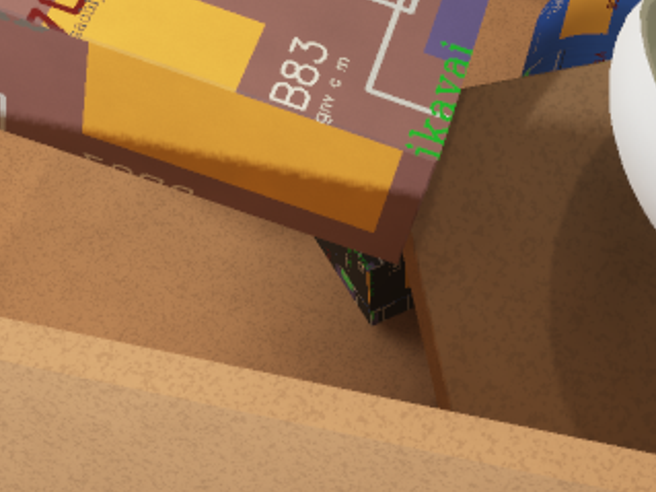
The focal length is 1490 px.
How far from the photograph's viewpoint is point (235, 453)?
1.207ft

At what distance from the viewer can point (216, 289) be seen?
2.093 feet

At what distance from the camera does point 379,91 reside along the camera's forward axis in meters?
0.449

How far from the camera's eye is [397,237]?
47.3cm
